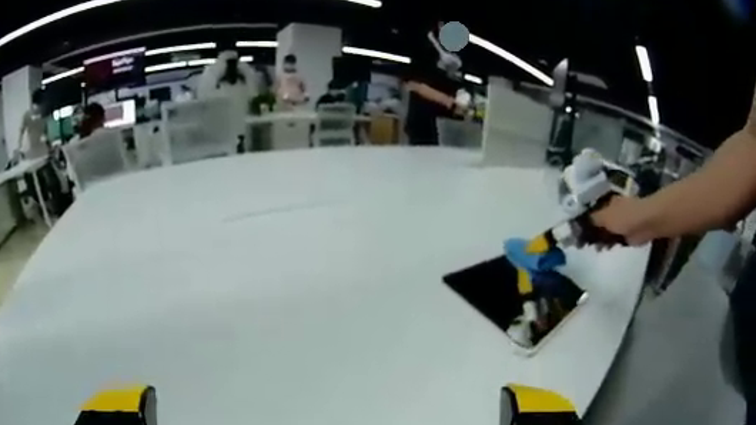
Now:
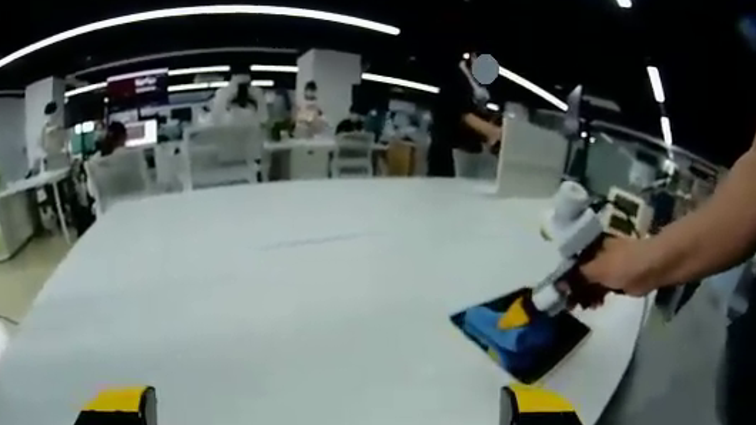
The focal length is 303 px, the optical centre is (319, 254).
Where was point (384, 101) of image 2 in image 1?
[366, 74]
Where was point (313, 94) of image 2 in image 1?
[292, 67]
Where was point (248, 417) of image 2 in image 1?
[237, 392]
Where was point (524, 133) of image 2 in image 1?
[509, 103]
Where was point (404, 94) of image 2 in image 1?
[385, 67]
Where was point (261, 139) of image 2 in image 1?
[242, 113]
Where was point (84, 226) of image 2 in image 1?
[63, 208]
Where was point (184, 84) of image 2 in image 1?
[162, 64]
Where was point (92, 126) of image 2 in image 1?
[70, 110]
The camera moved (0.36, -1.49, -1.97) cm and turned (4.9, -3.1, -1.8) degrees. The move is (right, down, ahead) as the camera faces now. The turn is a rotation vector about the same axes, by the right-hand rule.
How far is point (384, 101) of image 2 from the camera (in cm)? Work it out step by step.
Match in image 1: (366, 74)
Lens distortion: too large to triangulate
Estimated depth: about 406.7 cm
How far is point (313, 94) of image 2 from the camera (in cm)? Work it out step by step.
Match in image 1: (292, 67)
Lens distortion: too large to triangulate
Estimated depth: about 405.0 cm
